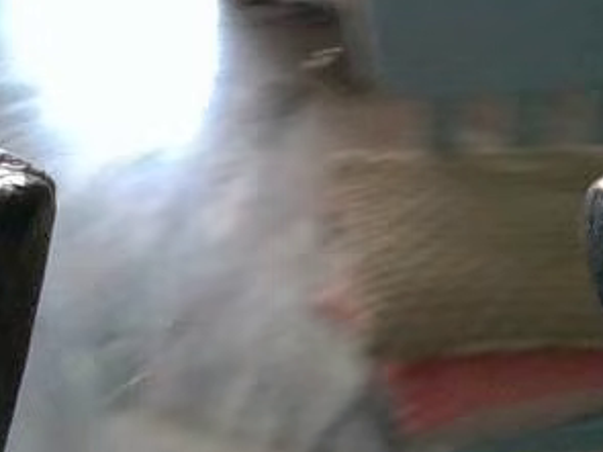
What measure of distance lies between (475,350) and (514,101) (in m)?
0.319

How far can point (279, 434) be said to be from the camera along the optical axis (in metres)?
1.083

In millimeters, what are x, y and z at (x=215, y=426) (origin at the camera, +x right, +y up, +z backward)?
(-110, -256, -1095)

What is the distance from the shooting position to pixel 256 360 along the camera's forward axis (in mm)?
1177

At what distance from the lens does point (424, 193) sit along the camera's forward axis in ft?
2.693

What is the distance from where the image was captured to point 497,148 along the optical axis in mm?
903

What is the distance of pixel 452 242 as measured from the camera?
0.751 metres

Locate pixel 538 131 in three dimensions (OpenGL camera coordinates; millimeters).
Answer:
(254, 102, -901)

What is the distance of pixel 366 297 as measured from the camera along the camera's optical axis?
71.3cm

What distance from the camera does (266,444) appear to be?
107.2 cm

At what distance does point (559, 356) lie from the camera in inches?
27.91

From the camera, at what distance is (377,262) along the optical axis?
738 mm

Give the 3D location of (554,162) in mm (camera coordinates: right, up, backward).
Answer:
(259, 66, -861)
